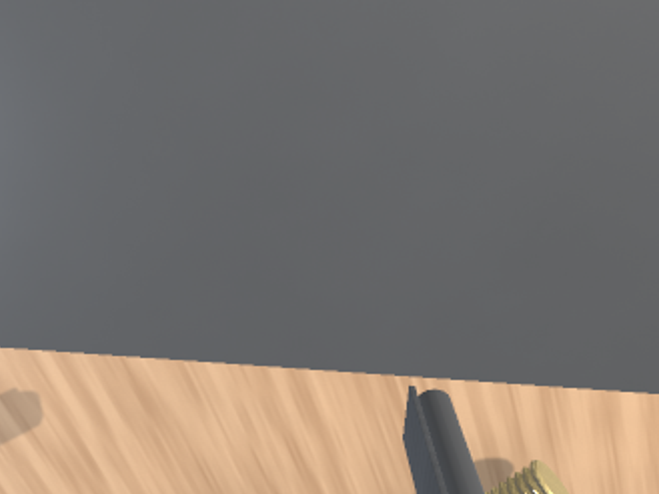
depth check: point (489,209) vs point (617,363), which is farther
Point (617,363)
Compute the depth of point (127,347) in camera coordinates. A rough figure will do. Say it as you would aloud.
One hundred ninety-seven millimetres
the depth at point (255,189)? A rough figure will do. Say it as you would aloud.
One hundred seventy-four millimetres
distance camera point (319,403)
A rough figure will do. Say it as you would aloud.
Two hundred nineteen millimetres
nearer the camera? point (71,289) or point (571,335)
Point (71,289)
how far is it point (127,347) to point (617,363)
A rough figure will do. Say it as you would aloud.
One hundred fifty-five millimetres
